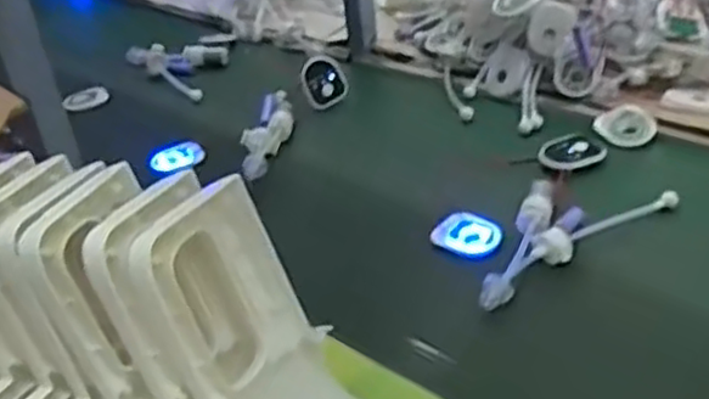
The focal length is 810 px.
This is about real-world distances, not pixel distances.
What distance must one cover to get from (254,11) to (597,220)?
680mm

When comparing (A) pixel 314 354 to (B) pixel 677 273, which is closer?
(A) pixel 314 354

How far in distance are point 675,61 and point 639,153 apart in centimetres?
14.5

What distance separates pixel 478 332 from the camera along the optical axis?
628 millimetres

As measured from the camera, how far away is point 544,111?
2.840ft

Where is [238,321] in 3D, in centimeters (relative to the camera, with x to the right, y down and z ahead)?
(-7.5, 7.9, 52.1)

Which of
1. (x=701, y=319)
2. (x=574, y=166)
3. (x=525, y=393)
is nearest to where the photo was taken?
(x=525, y=393)

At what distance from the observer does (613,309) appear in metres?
0.678

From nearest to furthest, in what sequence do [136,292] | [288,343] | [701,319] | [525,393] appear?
[136,292] → [288,343] → [525,393] → [701,319]

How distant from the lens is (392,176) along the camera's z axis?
0.803 m

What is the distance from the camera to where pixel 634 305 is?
0.683 metres

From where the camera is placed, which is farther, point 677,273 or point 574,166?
point 574,166

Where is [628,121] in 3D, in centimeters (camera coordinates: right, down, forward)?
(27.6, -7.9, 82.5)

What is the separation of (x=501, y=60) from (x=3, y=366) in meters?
0.628

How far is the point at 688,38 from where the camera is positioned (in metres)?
0.866

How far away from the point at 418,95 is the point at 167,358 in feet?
1.792

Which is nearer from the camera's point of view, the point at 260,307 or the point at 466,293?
the point at 260,307

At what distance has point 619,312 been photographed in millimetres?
679

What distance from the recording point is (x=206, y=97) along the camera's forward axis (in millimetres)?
1026

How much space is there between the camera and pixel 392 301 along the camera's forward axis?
63.8 centimetres

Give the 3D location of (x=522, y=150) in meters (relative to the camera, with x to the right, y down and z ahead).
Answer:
(0.170, -0.050, 0.826)

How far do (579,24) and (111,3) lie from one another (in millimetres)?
875

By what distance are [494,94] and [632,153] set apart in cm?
18.9
